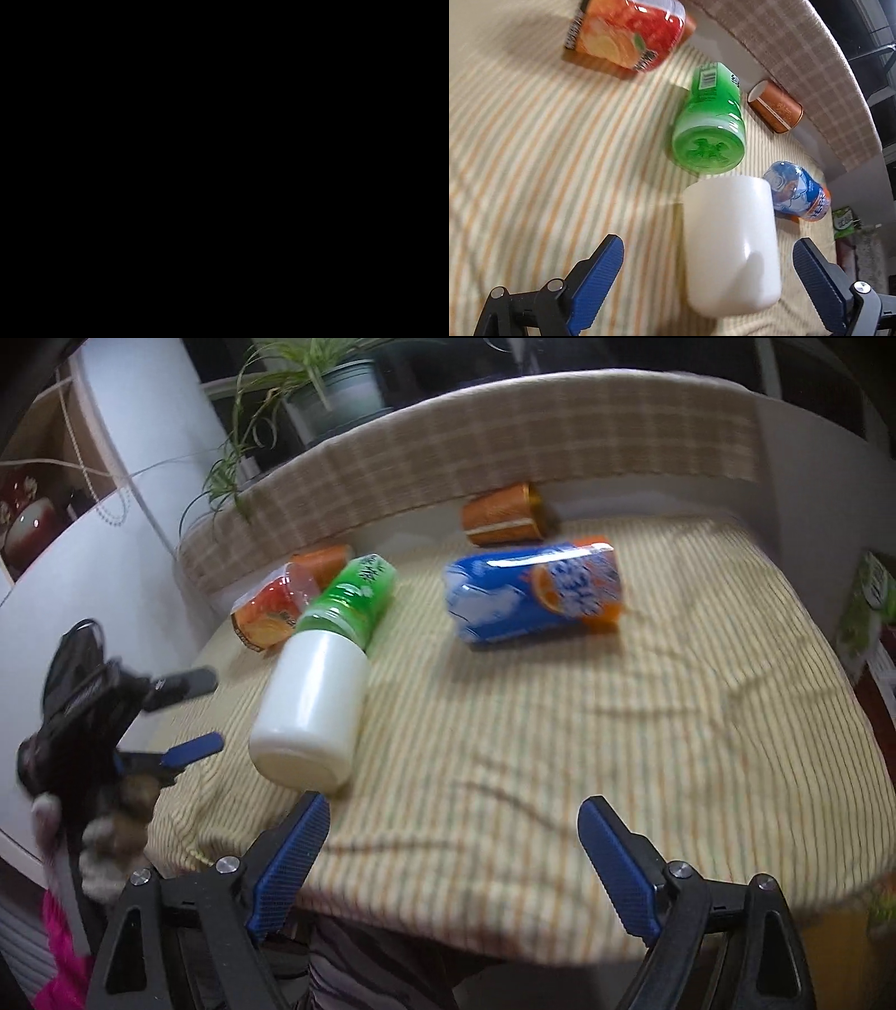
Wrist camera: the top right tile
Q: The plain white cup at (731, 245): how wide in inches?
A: Roughly 2.6 inches
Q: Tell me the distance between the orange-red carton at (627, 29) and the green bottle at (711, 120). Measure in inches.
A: Roughly 4.1 inches
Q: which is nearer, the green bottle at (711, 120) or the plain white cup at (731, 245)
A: The plain white cup
